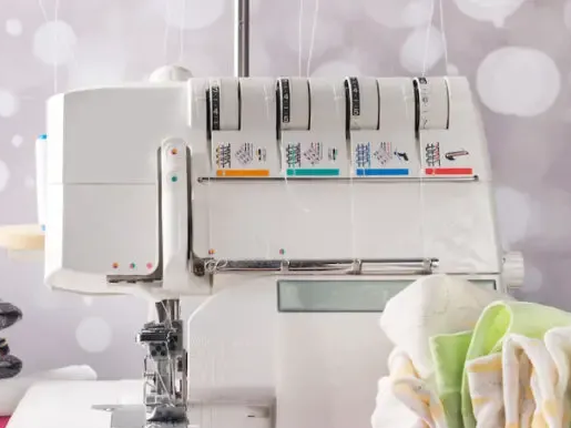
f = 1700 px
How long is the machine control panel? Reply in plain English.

It measures roughly 14.5cm.

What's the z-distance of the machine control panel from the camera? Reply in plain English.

Estimated at 91.3cm.

